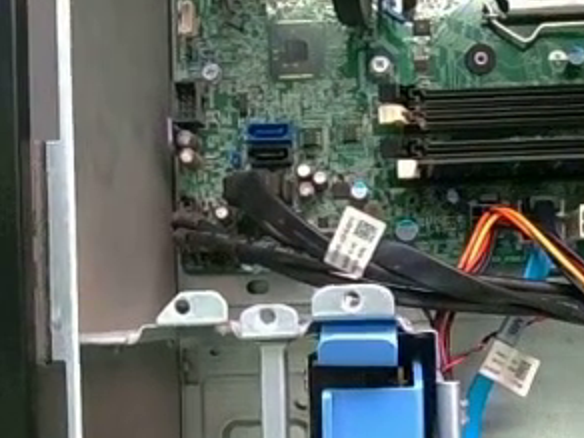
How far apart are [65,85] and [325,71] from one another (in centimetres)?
16.1

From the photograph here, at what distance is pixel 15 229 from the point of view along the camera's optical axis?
15.9 cm

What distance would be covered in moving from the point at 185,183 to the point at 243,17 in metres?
0.069

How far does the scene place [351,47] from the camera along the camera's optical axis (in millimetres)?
315

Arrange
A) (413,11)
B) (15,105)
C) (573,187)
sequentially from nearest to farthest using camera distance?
(15,105) → (573,187) → (413,11)

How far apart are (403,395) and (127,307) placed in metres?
0.115

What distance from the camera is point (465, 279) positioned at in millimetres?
233

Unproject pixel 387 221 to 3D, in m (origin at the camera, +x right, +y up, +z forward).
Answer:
(0.037, -0.001, 0.304)

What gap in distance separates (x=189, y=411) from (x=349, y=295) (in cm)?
17.5

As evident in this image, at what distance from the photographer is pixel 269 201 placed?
254 millimetres

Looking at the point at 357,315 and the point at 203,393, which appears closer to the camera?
the point at 357,315

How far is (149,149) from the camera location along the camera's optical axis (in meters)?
0.287

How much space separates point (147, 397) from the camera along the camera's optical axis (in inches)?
10.93

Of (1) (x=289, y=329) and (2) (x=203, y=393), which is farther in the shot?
(2) (x=203, y=393)

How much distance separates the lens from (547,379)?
307mm

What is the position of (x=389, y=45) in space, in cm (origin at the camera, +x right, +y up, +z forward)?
(3.8, 6.7, 31.3)

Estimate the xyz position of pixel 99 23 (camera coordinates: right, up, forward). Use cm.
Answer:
(-5.5, 5.6, 24.3)

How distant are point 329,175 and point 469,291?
0.300 ft

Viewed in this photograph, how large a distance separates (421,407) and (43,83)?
0.332ft

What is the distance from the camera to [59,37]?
17.0 centimetres

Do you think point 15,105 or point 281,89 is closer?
point 15,105

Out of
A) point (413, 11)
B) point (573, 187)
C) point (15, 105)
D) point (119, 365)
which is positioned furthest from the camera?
point (413, 11)

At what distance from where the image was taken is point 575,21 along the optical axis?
30.4 centimetres
